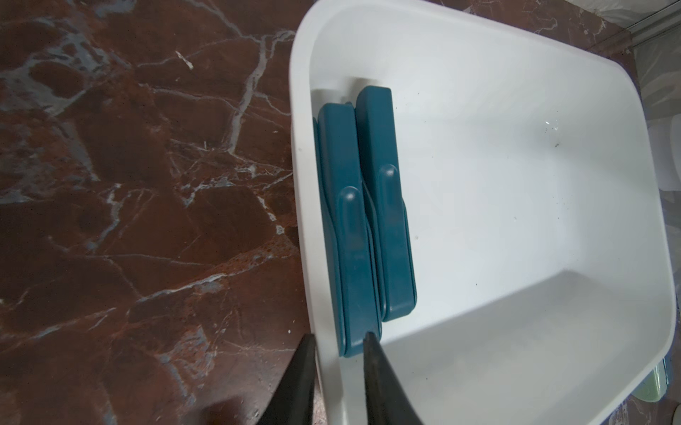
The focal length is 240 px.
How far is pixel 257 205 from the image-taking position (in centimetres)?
15.3

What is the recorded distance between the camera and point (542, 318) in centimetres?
24.6

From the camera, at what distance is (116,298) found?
12.2 centimetres

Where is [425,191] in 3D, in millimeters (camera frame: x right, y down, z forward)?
(74, -16, 204)

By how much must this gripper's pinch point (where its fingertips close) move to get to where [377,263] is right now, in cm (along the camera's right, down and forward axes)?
(2.3, -2.0, 5.1)

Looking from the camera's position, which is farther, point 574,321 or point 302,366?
point 574,321

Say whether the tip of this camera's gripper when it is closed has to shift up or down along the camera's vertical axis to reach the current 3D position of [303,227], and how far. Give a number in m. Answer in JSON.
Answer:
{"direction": "up", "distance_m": 0.044}

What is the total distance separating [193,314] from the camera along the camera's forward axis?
13.4 cm

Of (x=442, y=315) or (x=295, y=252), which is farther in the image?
(x=442, y=315)

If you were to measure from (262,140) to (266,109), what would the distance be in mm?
20

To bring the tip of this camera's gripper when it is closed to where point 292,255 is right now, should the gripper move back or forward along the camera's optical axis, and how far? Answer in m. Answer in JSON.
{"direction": "forward", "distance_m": 0.064}

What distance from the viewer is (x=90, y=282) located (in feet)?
0.389

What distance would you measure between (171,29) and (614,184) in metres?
0.417

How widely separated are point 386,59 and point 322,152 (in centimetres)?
6.9

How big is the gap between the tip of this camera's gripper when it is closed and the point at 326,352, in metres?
0.008

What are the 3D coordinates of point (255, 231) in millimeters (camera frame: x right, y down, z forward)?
(-53, 12, 151)

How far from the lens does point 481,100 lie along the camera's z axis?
217 millimetres

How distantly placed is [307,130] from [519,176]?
26.5 cm

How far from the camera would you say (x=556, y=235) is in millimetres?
277

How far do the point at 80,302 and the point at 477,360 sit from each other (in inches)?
10.82

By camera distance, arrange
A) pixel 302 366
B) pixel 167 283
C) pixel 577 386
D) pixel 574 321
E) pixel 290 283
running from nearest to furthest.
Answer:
1. pixel 302 366
2. pixel 167 283
3. pixel 290 283
4. pixel 577 386
5. pixel 574 321

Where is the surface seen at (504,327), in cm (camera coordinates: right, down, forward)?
(15.9, 10.6, 22.9)

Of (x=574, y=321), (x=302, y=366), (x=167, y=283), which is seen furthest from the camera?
(x=574, y=321)

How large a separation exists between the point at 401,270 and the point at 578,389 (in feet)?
0.550

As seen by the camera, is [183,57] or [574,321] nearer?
[183,57]

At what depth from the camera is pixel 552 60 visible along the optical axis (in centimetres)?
18.4

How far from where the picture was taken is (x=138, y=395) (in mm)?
122
